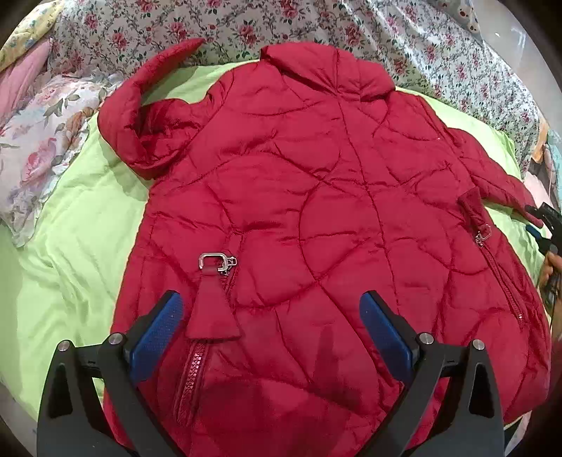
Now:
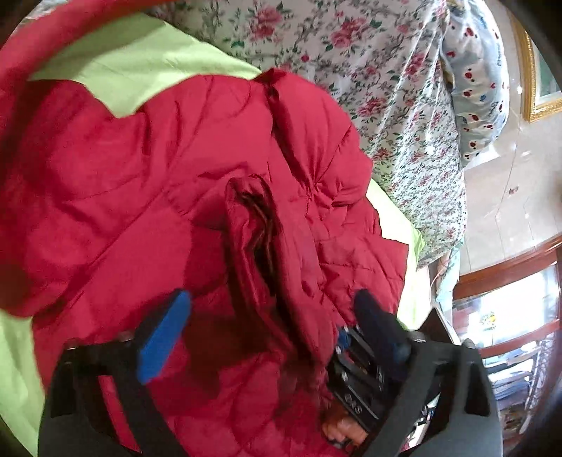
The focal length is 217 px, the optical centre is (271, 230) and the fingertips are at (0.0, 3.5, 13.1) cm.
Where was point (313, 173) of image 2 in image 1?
[328, 84]
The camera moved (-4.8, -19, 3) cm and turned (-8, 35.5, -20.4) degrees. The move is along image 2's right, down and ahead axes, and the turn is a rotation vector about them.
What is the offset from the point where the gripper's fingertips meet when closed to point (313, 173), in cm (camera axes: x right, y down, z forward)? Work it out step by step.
Match in image 1: (328, 84)
Lens distortion: too large to triangulate
Estimated depth ≈ 24.2 cm
Right of the camera ≈ 4.8 cm
Down from the camera ≈ -6.5 cm
Offset = (right, down, depth) - fingertips = (4.8, -6.5, 24.2) - (0.0, 3.5, 13.1) = (4.8, -10.0, 11.1) cm
Between the fingers? no
